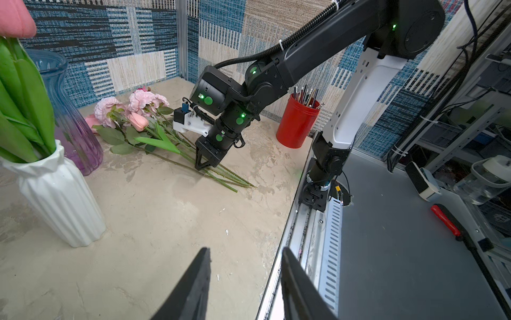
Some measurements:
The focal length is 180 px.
The real width of the red cup is roughly ten centimetres.
The real-world length of the red cup comes to approximately fifteen centimetres.
